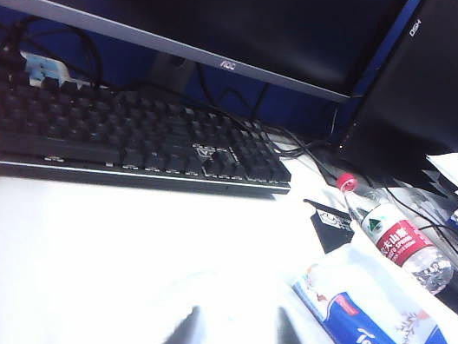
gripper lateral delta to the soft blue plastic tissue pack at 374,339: right by 9.0 cm
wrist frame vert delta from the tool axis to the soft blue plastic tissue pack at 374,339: down by 22.1 cm
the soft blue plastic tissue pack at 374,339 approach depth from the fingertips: 15.5 cm
